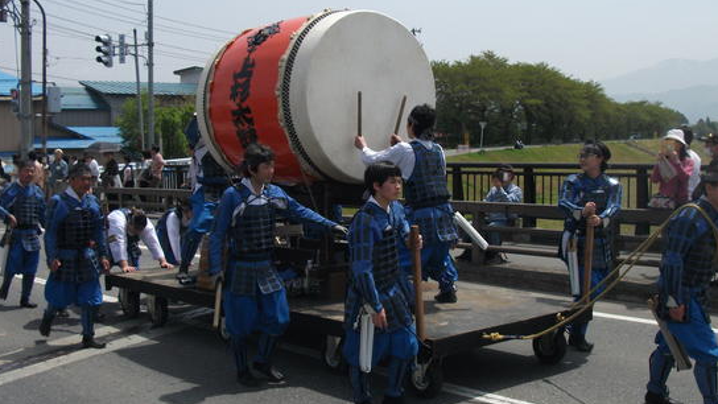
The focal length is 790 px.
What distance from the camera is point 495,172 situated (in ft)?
40.8

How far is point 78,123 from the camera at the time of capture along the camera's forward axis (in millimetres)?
59677

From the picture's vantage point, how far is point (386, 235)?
518cm

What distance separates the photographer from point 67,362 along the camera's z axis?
6.93m

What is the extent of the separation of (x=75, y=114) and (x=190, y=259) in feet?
182

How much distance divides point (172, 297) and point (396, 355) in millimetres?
3129

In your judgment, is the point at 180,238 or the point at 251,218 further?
the point at 180,238

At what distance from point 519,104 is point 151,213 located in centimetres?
3488

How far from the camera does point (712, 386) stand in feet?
16.1

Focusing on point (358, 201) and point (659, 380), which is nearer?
point (659, 380)

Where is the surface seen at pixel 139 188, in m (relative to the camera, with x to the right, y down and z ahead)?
(-5.34, -0.34, 19.32)

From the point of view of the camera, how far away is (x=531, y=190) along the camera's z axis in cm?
1407

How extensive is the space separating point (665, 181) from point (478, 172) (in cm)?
528

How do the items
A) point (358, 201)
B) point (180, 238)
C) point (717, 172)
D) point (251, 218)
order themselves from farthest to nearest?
point (180, 238)
point (358, 201)
point (251, 218)
point (717, 172)

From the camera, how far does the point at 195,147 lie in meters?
8.52

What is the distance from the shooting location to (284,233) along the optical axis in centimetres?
735

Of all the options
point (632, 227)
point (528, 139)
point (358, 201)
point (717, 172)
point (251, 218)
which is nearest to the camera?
point (717, 172)

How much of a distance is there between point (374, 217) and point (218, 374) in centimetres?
222

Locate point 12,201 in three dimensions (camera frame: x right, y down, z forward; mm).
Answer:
(-4204, -9, 9663)

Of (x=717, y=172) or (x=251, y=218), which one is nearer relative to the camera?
(x=717, y=172)

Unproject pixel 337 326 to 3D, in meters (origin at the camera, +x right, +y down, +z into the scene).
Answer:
(-0.16, 0.92, 5.86)

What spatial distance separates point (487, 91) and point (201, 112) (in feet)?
133

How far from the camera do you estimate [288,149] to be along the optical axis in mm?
6930
